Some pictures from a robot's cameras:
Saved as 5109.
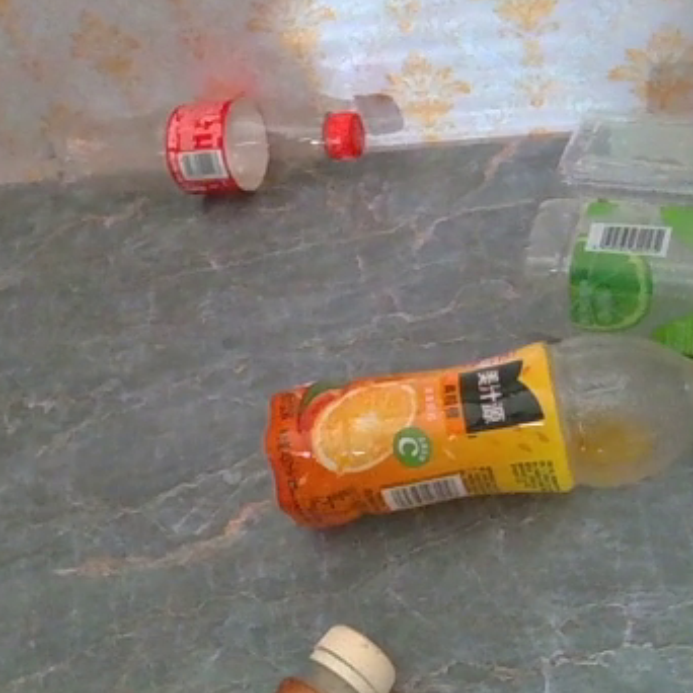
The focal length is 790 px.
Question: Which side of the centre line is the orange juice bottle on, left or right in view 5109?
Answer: Right.

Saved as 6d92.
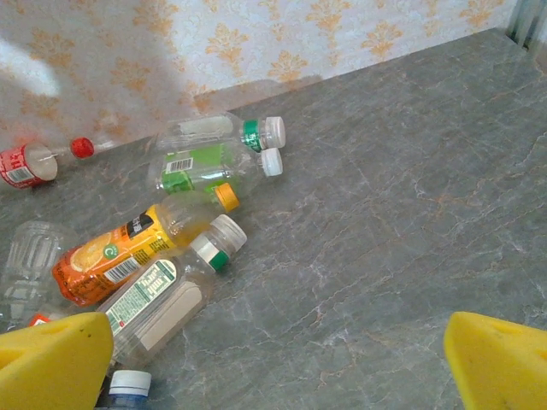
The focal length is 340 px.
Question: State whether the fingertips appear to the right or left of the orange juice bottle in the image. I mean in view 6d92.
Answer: Right.

